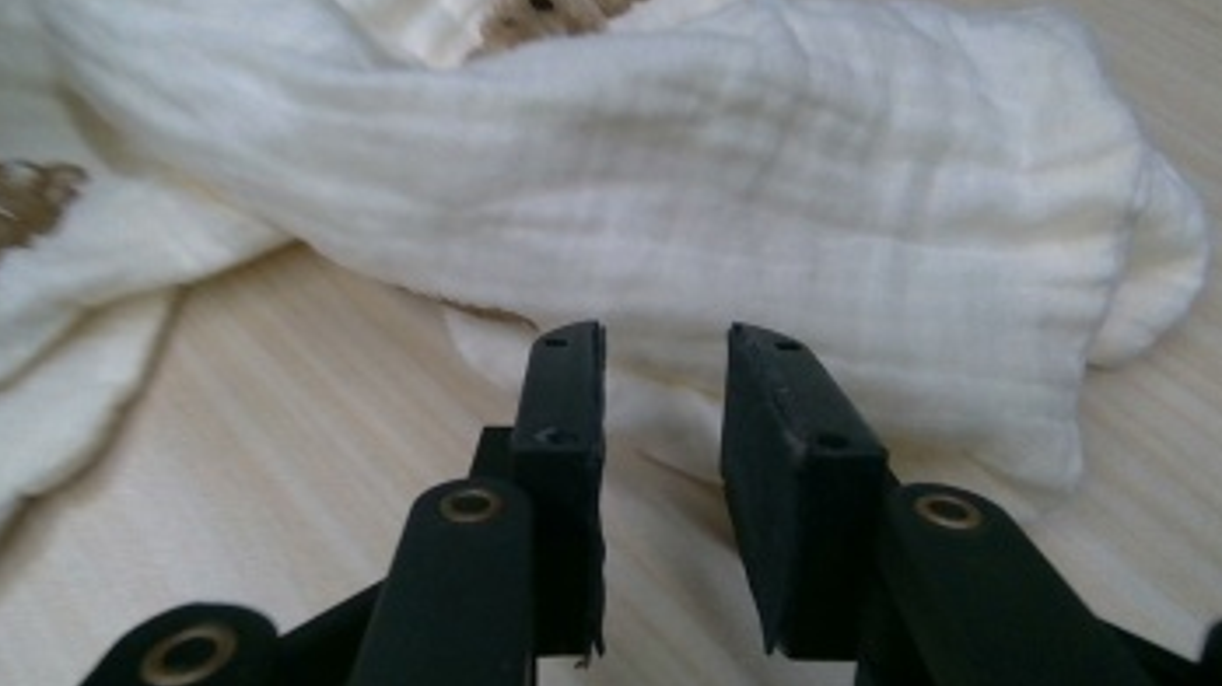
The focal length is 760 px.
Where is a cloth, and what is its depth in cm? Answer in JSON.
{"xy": [519, 103], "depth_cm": 9.7}
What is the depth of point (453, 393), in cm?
14.2
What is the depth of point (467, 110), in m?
0.098
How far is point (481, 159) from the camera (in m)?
0.107
